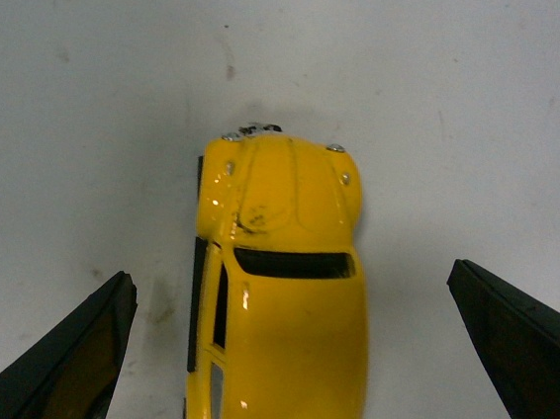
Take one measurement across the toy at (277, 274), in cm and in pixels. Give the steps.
Physical span ≈ 4.7 cm
Opposite edges: (195, 269), (364, 280)
Span in the image = √((364 − 195)² + (280 − 269)²) = 169 px
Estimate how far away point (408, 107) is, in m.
0.163
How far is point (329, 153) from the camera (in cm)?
11.3
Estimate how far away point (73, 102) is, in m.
0.129
